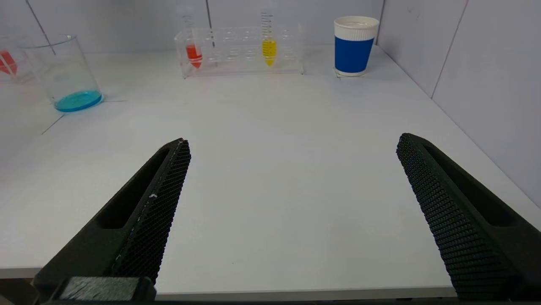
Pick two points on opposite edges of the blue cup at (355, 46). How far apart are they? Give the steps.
Actual size ≈ 6.2 cm
Opposite edges: (335, 46), (371, 46)
Size in pixels = 371 - 335 = 36 px
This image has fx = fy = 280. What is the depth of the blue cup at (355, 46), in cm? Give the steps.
Distance from the camera = focal length * actual size / size in pixels = 280 * 6.2 / 36 = 48.2 cm
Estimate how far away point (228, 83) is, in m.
0.504
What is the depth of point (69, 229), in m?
0.256
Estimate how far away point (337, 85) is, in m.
0.487
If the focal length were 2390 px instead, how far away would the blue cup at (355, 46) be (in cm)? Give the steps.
Distance from the camera = focal length * actual size / size in pixels = 2390 * 6.2 / 36 = 411.6 cm
